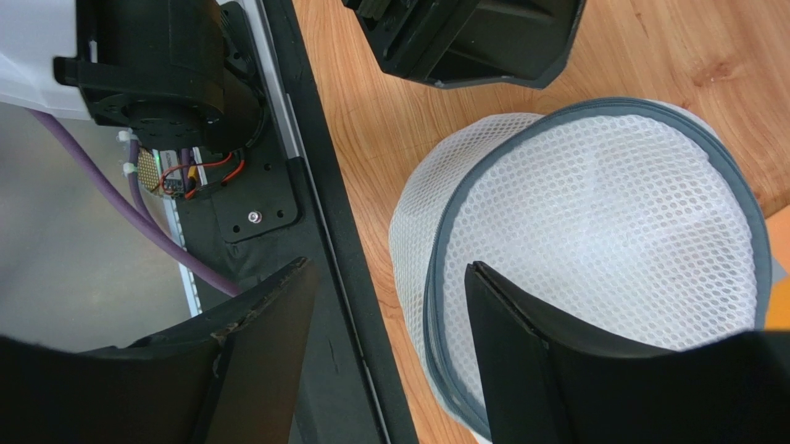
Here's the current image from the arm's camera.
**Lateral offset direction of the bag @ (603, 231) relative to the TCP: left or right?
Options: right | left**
right

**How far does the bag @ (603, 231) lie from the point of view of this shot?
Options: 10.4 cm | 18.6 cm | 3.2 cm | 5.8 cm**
18.6 cm

